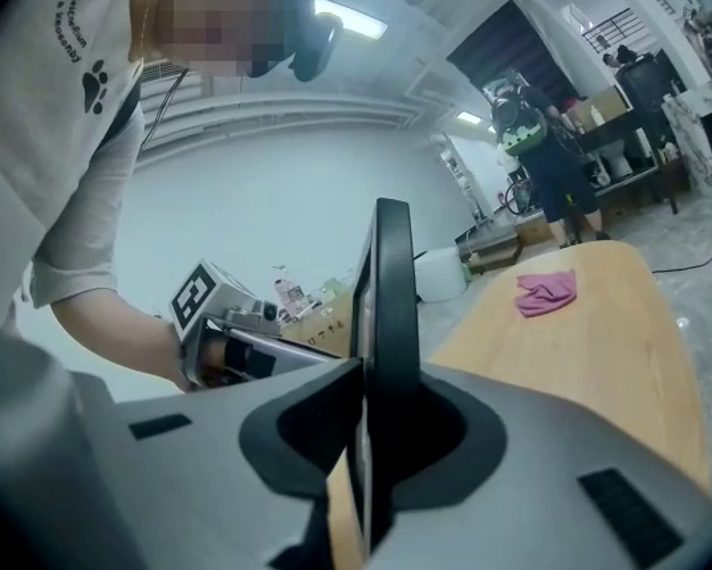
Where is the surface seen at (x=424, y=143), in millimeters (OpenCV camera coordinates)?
(1223, -2547, 2972)

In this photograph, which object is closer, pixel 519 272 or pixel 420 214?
pixel 519 272

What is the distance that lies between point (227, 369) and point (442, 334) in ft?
4.93

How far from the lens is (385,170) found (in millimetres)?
2355

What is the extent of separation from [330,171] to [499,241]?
6.906 ft

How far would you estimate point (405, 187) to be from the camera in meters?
2.46

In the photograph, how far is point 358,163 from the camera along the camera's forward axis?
2.17 m

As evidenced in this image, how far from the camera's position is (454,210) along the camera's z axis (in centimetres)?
294.3

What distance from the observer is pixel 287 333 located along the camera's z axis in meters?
0.88

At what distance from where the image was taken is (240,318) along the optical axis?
0.568ft

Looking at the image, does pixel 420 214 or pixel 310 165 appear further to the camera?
pixel 420 214

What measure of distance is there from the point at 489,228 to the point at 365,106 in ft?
8.38

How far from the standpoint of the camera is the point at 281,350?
13.5cm

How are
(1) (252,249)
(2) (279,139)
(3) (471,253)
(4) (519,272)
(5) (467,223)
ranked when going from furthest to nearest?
1. (5) (467,223)
2. (3) (471,253)
3. (2) (279,139)
4. (1) (252,249)
5. (4) (519,272)

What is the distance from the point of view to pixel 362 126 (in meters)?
2.35

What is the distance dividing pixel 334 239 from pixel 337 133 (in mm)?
1505

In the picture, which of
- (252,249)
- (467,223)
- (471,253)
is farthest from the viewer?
(467,223)

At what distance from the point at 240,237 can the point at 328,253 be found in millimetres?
765

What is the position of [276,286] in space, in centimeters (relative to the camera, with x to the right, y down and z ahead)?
(-51.6, 1.8, 126.8)

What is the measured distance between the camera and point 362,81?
1804mm

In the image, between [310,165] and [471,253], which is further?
[471,253]

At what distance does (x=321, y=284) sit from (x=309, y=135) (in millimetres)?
1743

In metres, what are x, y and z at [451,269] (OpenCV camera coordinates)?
(0.899, -0.134, 1.759)
